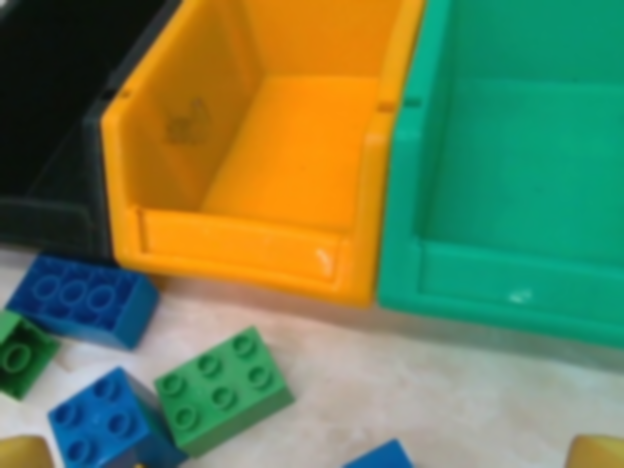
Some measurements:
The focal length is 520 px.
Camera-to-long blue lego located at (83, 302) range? approximately 9.4 in
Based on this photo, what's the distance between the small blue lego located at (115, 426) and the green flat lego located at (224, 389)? approximately 1.6 in
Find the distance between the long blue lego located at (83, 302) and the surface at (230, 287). approximately 2.7 in
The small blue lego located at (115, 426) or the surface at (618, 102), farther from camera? the surface at (618, 102)
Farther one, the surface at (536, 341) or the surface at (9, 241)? the surface at (9, 241)
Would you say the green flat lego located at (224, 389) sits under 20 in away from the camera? yes
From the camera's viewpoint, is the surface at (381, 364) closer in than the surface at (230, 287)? yes
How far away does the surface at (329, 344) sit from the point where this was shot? approximately 9.0 in
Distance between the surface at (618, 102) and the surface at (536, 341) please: approximately 5.9 in
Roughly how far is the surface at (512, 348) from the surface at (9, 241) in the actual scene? approximately 9.6 in
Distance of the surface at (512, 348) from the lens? approximately 8.4 in
